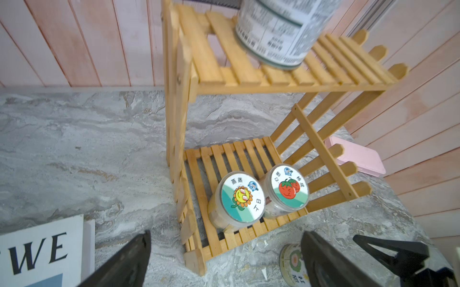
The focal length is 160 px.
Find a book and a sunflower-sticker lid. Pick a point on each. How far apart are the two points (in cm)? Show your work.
Book: at (47, 253), depth ≈ 21.4 cm
Sunflower-sticker lid: at (243, 199), depth ≈ 25.6 cm
Difference across the image ≈ 27.1 cm
Depth difference = 25.6 − 21.4 = 4.2 cm
Straight-line distance = √(difference across the image² + depth difference²) = √(27.1² + 4.2²) = 27.4 cm
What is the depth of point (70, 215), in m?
0.273
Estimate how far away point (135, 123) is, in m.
0.390
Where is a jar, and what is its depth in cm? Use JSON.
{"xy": [285, 186], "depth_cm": 28.8}
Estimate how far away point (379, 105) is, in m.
0.573
